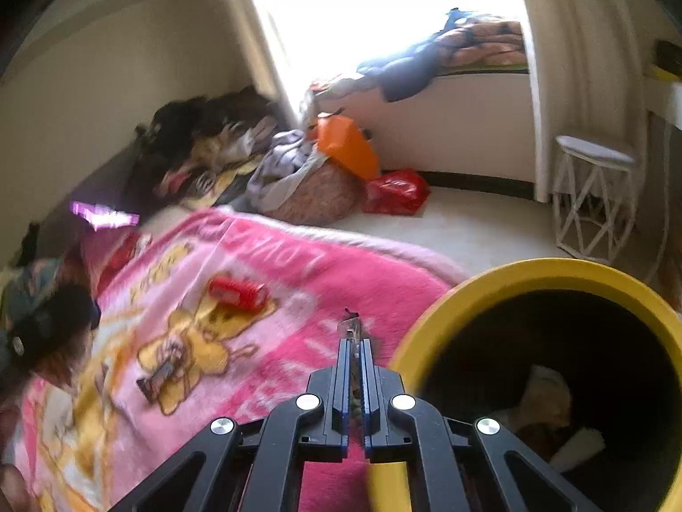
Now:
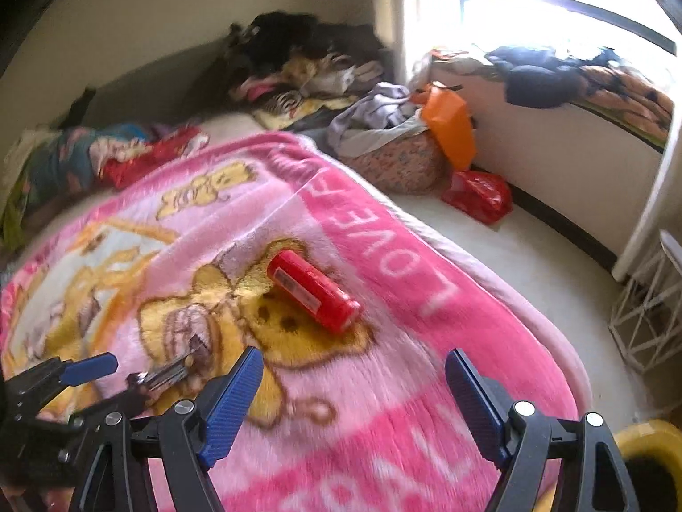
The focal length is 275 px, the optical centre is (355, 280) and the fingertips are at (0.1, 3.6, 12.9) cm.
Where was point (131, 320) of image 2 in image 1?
[133, 362]
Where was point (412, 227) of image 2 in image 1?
[298, 233]
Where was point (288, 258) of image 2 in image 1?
[215, 281]
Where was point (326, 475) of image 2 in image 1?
[258, 384]
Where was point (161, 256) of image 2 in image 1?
[141, 320]
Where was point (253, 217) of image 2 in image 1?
[196, 272]
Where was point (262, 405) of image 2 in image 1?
[218, 362]
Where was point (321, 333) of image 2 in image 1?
[246, 313]
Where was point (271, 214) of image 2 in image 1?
[204, 264]
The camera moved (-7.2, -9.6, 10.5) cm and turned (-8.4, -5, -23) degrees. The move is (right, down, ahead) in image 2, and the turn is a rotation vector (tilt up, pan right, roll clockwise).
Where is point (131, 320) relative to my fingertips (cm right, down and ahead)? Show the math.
Match in image 1: (133, 362)
Lens distortion: too large to triangulate
Estimated depth ≈ 21.3 cm
Right of the camera ≈ -23.3 cm
Down from the camera ≈ 4.2 cm
Offset = (right, down, depth) - fingertips = (-23.3, 4.2, 21.3) - (0.1, 3.6, 12.9) = (-23.4, 0.6, 8.4) cm
Between the fingers? no
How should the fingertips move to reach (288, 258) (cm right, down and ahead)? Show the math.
Match in image 1: (215, 281)
Lens distortion: too large to triangulate
Estimated depth ≈ 23.9 cm
Right of the camera = (x - centre x) · depth / focal length = (288 - 355) · 23.9 / 275 = -5.8 cm
Down from the camera = (y - centre y) · depth / focal length = (258 - 280) · 23.9 / 275 = -1.9 cm
Offset = (right, down, depth) - fingertips = (-5.8, -1.9, 23.9) - (0.1, 3.6, 12.9) = (-5.9, -5.5, 11.0) cm
Between the fingers? no
